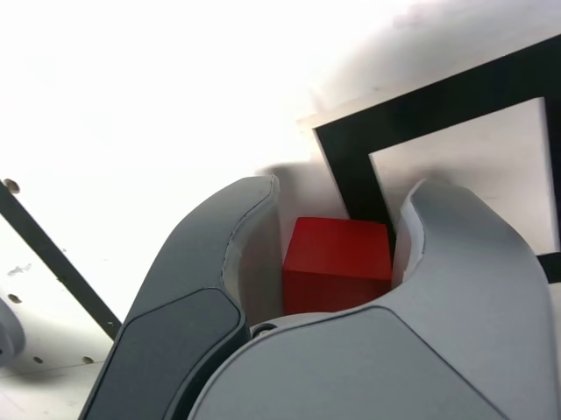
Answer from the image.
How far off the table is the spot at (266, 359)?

10.3 cm

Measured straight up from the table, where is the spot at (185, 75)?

0.0 cm

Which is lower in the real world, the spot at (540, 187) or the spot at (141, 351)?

The spot at (540, 187)

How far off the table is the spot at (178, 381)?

10.6 cm

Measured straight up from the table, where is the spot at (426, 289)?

8.6 cm

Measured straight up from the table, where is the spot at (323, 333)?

9.8 cm

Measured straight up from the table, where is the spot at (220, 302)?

8.9 cm

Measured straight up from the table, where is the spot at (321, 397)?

10.8 cm

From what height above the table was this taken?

13.9 cm

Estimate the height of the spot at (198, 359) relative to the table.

10.2 cm

